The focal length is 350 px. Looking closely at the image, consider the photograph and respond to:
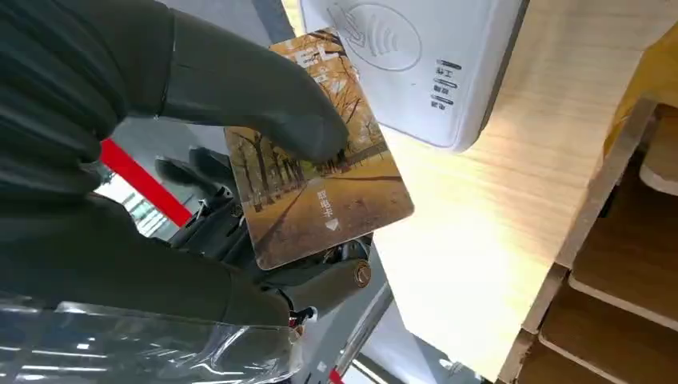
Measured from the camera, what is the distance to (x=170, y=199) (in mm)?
910

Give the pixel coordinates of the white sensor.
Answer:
[416,65]

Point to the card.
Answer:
(320, 172)
